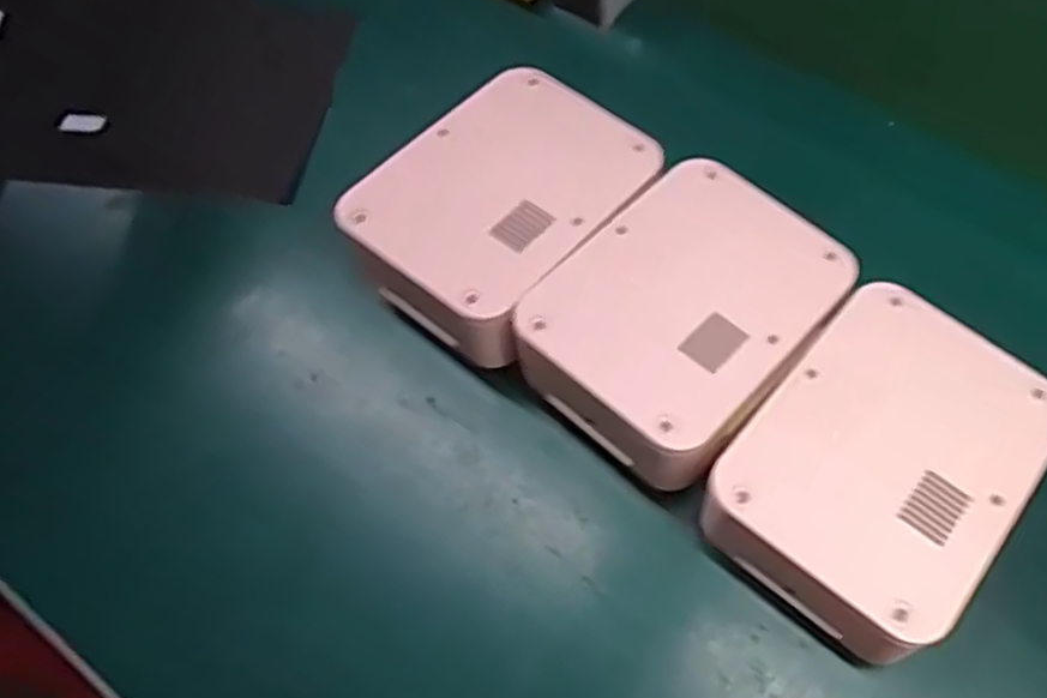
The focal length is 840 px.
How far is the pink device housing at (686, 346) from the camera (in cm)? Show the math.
Edge pixels: (771, 196), (582, 431)
Physical span: about 13.1 cm
Span in pixels = sqrt((771 - 582)^2 + (431 - 196)^2) = 302 px
Distance from the camera = focal length * physical span / span in pixels = 840 * 13.1 / 302 = 36.4 cm
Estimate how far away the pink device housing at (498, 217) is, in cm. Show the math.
Edge pixels: (574, 90), (402, 311)
Physical span: about 13.5 cm
Span in pixels = sqrt((574 - 402)^2 + (311 - 90)^2) = 280 px
Distance from the camera = focal length * physical span / span in pixels = 840 * 13.5 / 280 = 40.5 cm
